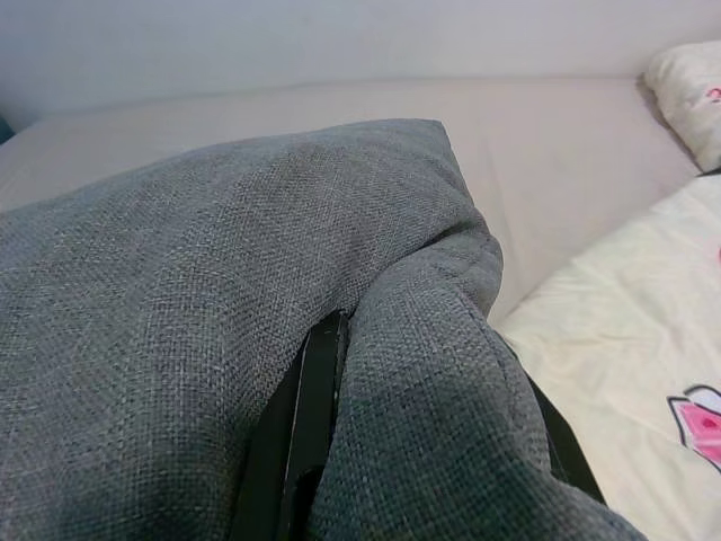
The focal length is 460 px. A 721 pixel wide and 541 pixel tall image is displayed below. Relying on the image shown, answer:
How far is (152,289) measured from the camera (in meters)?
0.084

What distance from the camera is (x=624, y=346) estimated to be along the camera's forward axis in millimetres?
350

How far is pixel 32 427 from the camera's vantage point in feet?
0.235

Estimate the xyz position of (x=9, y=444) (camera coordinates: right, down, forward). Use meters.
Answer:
(-0.055, 0.029, 0.071)

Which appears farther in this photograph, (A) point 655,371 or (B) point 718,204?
(B) point 718,204

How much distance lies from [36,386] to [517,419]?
3.05 inches

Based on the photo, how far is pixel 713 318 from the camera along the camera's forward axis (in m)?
0.367

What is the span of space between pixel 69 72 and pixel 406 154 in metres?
0.937

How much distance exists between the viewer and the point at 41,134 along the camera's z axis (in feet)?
2.635

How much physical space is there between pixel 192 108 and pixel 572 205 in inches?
24.98

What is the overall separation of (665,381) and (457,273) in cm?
30.4

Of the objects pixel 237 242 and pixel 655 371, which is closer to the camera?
pixel 237 242

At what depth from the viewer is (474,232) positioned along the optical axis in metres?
0.160

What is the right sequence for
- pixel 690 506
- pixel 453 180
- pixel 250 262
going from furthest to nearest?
1. pixel 690 506
2. pixel 453 180
3. pixel 250 262

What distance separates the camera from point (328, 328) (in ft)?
0.311

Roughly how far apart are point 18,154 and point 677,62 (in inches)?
43.69

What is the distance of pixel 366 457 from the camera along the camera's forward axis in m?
0.062

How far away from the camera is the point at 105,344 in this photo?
0.252 feet

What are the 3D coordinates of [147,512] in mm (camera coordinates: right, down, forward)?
(-29, 34, 61)

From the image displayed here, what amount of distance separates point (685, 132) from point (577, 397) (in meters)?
0.550

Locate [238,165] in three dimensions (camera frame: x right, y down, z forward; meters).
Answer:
(-0.033, -0.026, 0.123)

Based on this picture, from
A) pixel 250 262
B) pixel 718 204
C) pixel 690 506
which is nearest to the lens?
pixel 250 262

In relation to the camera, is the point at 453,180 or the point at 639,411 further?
the point at 639,411
